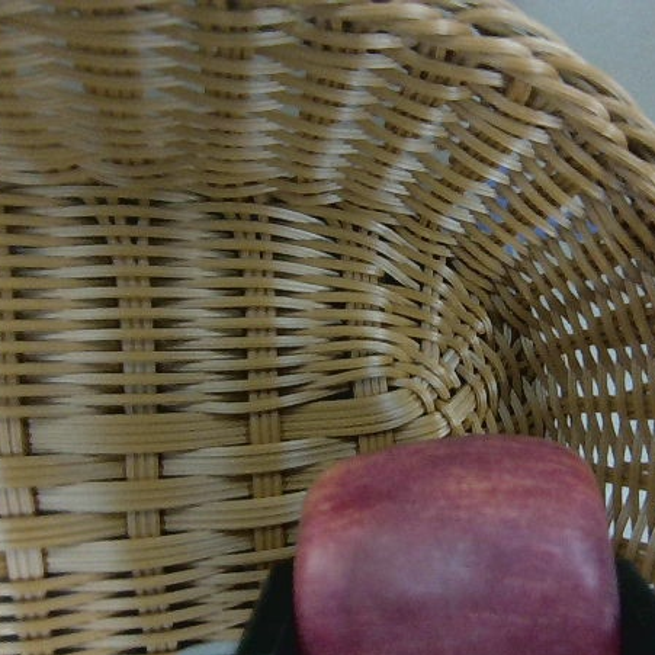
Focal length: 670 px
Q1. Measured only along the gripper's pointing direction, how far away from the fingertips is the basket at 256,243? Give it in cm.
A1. 4.5cm

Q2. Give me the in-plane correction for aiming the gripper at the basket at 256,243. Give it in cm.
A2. 5.4cm to the left, 8.6cm up

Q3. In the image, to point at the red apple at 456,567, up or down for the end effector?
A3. up

